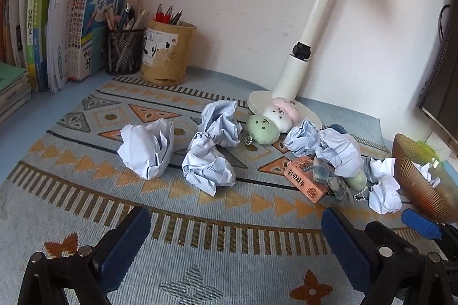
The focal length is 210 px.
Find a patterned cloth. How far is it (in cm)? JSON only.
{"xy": [237, 272], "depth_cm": 13.9}
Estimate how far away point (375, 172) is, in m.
0.27
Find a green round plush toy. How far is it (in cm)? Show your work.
Pixel: (261, 129)
Endpoints: (247, 120), (276, 141)
Span in the image = √((276 − 247)² + (141 − 120)²) = 36 px
Actual span ≈ 5.0 cm
Depth = focal length × actual span ÷ span in the image = 210 × 5.0 ÷ 36 = 29.2 cm
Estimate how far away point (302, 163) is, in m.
0.25
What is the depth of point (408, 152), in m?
0.38
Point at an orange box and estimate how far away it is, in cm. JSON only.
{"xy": [302, 179], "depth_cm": 23.2}
